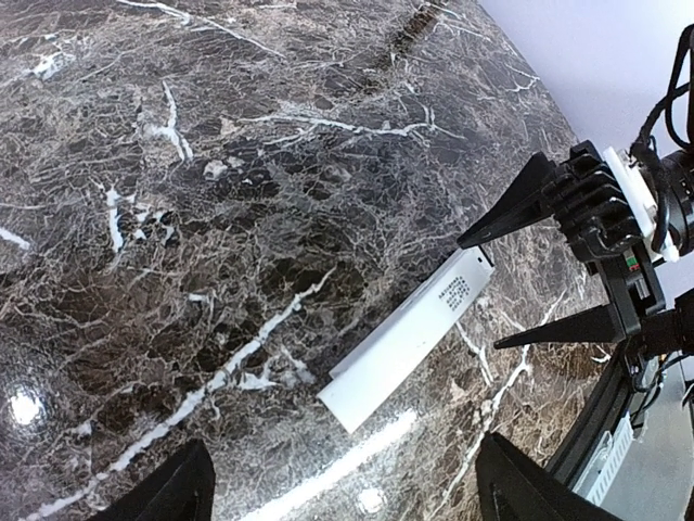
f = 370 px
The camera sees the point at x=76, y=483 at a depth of 13.1 cm.
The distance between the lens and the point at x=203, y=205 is 21.0 cm.
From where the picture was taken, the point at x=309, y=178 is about 25.0 cm away.
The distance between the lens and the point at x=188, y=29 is 24.6 cm.
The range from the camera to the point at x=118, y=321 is 16.9 cm.
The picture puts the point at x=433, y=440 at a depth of 22.7 cm.
